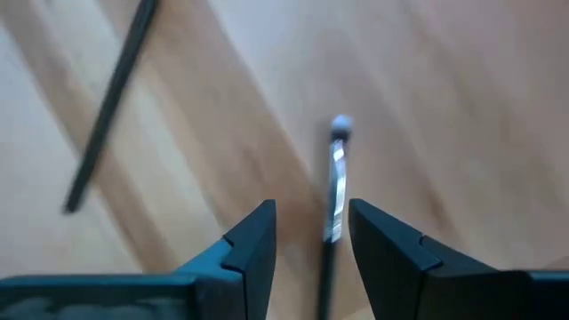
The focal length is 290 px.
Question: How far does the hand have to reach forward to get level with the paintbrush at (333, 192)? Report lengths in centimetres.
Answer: 1.5

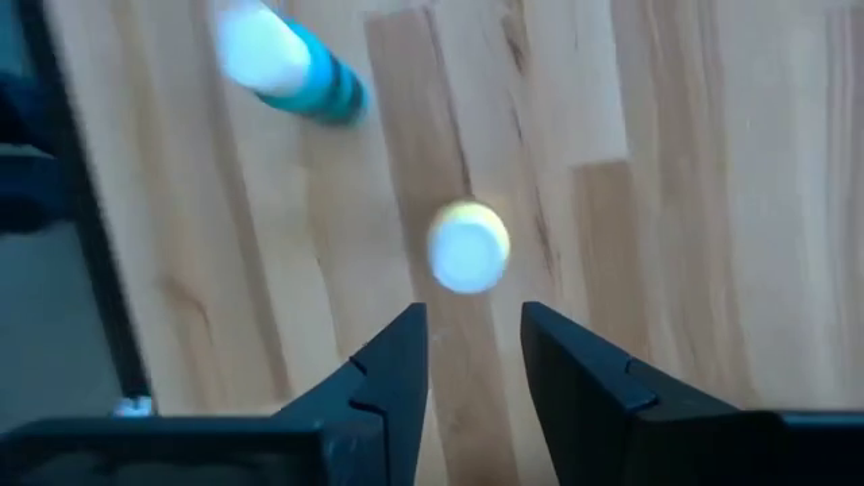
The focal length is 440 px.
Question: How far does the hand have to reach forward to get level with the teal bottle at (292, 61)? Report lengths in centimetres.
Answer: 7.2

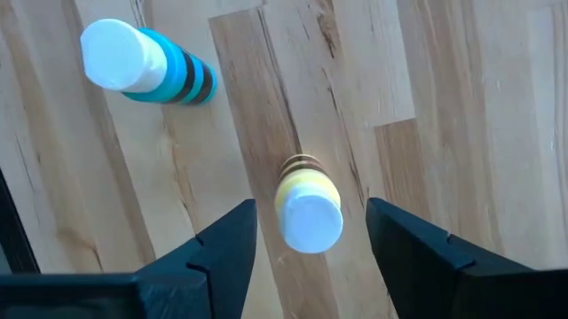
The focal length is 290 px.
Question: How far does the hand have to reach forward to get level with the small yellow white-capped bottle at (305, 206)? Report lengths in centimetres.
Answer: 0.9

